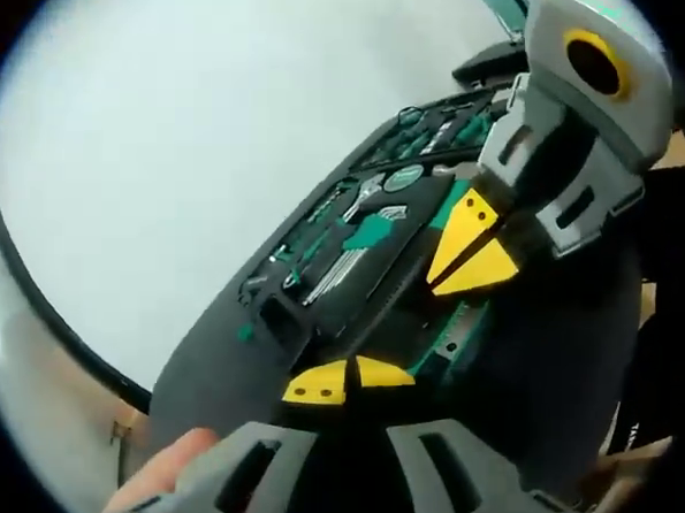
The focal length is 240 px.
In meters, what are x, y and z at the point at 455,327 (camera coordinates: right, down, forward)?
(0.059, 0.038, 0.115)

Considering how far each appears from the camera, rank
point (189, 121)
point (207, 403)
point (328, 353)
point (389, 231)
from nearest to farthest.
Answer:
point (328, 353) → point (389, 231) → point (207, 403) → point (189, 121)

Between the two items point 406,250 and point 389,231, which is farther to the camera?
point 389,231

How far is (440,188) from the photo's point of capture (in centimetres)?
21.4

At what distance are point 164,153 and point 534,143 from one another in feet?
2.202

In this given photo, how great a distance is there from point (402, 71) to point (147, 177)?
1006 mm

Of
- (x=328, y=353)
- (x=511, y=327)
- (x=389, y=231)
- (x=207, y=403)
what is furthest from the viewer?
(x=207, y=403)

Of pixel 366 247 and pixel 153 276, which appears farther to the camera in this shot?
pixel 153 276

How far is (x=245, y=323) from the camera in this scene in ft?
1.135

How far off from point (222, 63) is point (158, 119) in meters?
0.235

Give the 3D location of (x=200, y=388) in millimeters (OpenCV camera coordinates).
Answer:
(-223, 208, 295)

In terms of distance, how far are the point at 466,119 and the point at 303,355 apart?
0.388 m

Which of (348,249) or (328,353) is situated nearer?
(328,353)

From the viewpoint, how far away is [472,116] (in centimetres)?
29.5

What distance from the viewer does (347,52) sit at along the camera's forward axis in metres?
0.646

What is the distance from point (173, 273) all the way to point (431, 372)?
61.2 cm

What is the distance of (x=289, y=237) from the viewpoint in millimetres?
385

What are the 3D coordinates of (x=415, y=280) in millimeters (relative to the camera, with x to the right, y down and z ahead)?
(48, 16, 157)

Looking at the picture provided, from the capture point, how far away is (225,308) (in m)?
0.452

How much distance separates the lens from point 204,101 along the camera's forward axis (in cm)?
46.3

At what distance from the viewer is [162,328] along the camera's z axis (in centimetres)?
49.4

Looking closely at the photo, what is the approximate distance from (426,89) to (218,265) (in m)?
1.104

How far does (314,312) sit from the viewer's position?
20.2 cm
